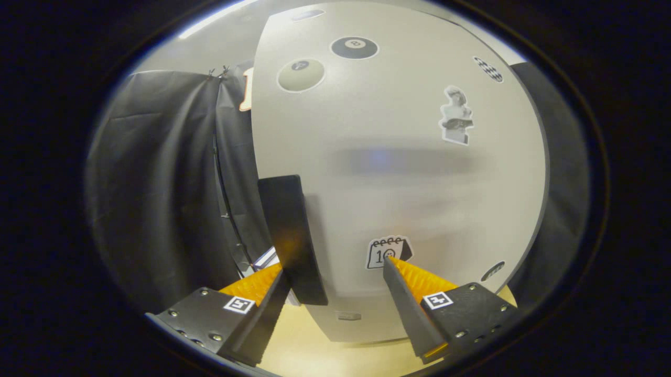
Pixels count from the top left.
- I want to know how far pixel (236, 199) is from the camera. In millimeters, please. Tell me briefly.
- Pixel (236, 199) sits 523 millimeters from the camera.
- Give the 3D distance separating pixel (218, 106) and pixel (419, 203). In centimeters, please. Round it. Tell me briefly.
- The direct distance between pixel (218, 106) and pixel (419, 203) works out to 74 centimeters.
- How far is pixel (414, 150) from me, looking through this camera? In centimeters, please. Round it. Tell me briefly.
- The estimated depth of pixel (414, 150) from the camera is 10 centimeters.
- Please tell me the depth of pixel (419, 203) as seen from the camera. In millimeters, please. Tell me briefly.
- Seen from the camera, pixel (419, 203) lies at a depth of 112 millimeters.
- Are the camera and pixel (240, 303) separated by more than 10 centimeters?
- No
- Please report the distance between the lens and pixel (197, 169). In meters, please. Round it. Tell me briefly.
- The distance from the camera to pixel (197, 169) is 0.42 meters.
